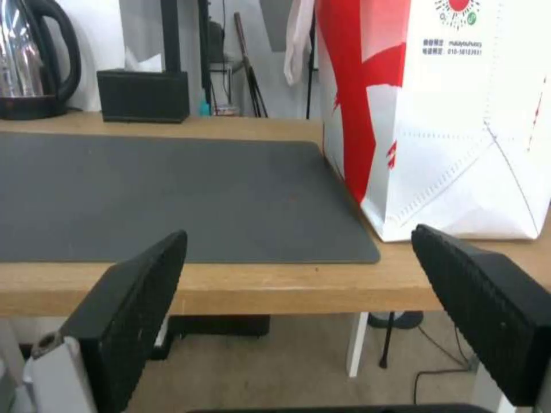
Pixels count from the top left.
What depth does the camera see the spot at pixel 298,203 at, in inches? Approximately 15.1 inches.
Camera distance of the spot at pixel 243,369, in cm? Approximately 117.1 centimetres.
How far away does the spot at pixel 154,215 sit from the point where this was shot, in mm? Approximately 339 millimetres.
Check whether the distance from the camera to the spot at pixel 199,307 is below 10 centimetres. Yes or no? No.
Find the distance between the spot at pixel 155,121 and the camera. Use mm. Approximately 736 millimetres.
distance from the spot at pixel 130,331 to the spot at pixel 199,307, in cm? Approximately 17.7 centimetres.
